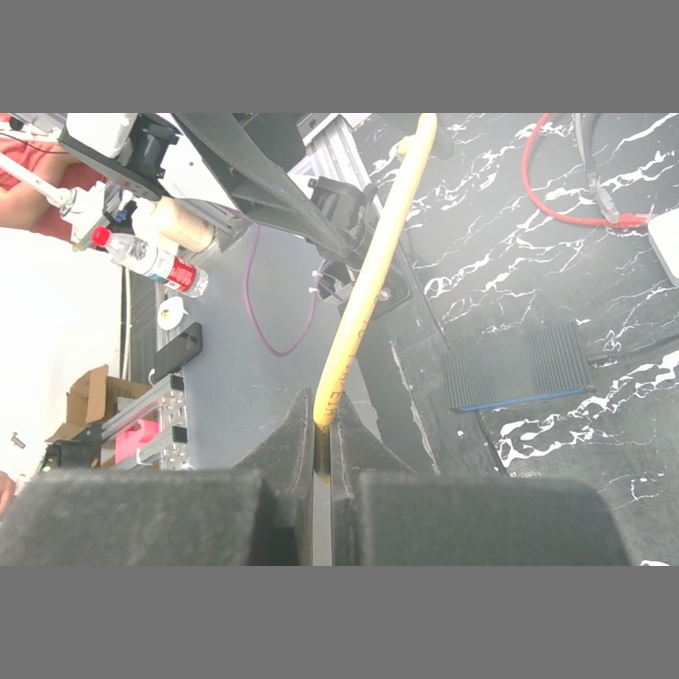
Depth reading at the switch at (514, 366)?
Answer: Close to 41.7 cm.
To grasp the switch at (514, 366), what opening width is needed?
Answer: Maybe 7.1 cm.
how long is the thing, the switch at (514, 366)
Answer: Roughly 13.6 cm.
